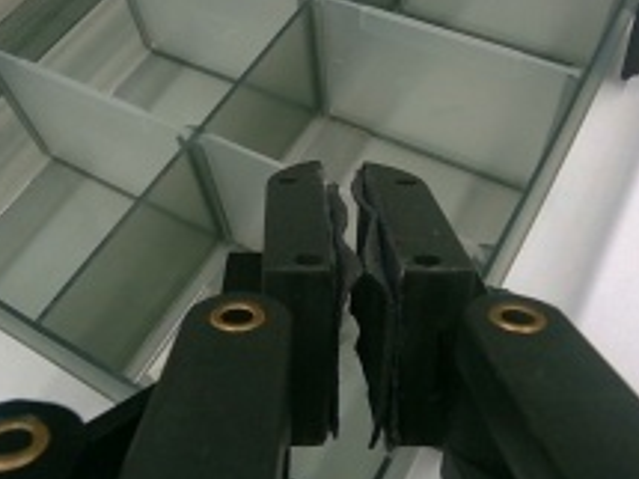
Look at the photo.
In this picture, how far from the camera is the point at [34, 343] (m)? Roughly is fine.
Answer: 0.11 m
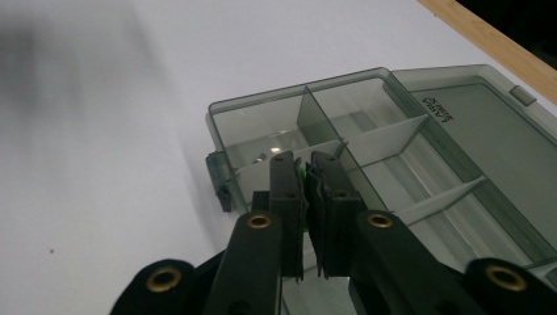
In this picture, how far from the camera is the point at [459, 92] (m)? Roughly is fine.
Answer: 0.25 m
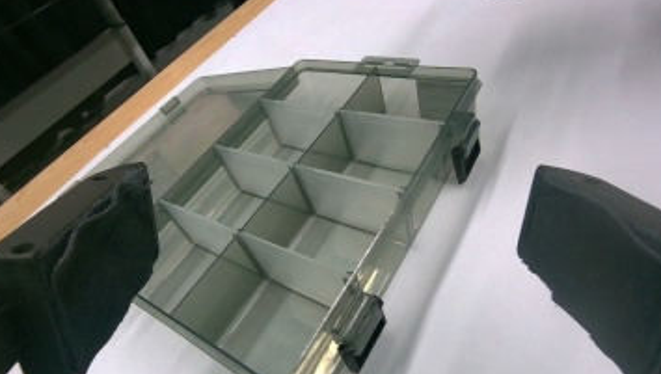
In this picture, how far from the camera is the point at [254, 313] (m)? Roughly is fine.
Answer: 0.20 m
